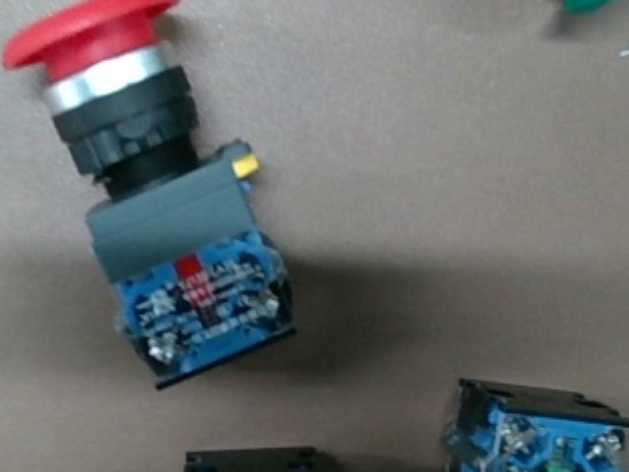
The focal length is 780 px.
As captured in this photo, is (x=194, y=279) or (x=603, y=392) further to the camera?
(x=603, y=392)

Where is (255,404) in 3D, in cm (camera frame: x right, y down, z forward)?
(-1.5, 4.2, 19.1)

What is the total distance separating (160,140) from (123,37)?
0.02 meters

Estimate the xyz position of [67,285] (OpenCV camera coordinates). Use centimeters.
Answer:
(-5.9, 1.2, 18.1)

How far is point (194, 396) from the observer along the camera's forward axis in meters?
0.19

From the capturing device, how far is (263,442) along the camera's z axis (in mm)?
193

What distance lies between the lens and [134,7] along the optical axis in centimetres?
14.5

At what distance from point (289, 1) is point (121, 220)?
67 millimetres

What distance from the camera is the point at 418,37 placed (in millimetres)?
188

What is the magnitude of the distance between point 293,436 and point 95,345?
0.176ft

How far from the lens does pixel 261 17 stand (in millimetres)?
182

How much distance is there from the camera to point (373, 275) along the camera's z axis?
0.631 feet

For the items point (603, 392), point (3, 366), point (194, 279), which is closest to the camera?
point (194, 279)

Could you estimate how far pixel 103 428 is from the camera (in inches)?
7.32

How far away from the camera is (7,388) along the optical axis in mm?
181

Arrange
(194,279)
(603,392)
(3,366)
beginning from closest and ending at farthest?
(194,279)
(3,366)
(603,392)

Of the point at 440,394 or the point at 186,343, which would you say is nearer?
the point at 186,343

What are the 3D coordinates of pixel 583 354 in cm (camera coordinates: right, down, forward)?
(6.8, 3.0, 20.3)

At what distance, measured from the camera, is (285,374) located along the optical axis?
0.19 metres

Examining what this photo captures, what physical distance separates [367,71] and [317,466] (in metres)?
0.09

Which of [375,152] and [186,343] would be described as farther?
[375,152]
